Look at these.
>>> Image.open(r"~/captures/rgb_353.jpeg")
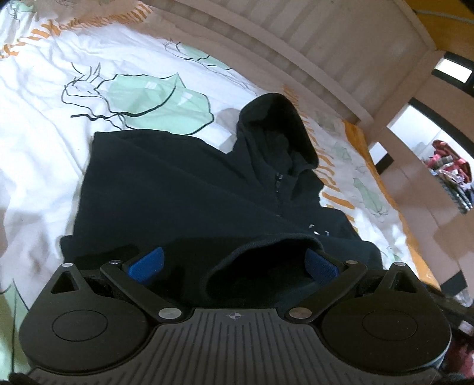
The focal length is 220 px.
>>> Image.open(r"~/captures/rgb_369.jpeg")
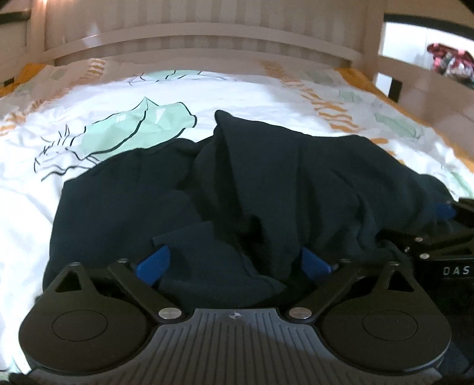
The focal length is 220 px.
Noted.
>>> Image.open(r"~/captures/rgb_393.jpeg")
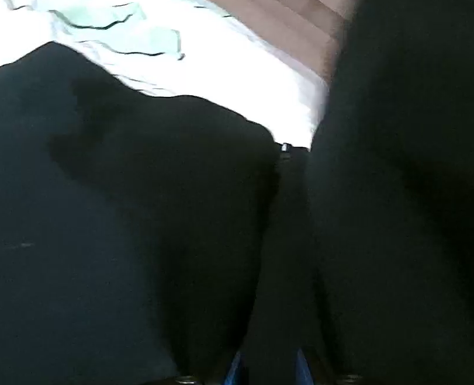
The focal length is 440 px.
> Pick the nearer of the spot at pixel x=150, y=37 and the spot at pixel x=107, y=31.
the spot at pixel x=107, y=31
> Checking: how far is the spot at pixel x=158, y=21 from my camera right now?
about 583 mm
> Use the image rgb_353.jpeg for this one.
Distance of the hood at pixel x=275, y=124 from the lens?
about 444 mm
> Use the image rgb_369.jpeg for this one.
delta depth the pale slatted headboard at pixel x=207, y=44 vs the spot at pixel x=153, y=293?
about 802 mm
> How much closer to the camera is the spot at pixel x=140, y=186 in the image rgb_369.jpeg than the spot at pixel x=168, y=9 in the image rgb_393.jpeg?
483 mm
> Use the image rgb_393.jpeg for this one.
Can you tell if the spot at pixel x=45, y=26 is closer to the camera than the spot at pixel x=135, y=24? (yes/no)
yes
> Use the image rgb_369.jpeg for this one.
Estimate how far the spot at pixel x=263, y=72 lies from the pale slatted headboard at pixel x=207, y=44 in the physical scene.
about 364 mm
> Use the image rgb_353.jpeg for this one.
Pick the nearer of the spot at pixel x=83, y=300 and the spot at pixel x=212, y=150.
the spot at pixel x=83, y=300
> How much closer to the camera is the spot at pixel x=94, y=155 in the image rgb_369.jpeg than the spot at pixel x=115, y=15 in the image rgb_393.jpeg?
282 mm
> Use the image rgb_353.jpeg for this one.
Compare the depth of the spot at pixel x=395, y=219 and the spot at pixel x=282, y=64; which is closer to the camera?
the spot at pixel x=395, y=219
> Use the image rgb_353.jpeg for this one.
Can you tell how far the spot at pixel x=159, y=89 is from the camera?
about 361 mm
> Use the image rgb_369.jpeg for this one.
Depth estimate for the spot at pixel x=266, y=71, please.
about 768 mm
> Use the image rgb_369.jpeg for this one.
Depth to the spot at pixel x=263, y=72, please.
about 760 mm
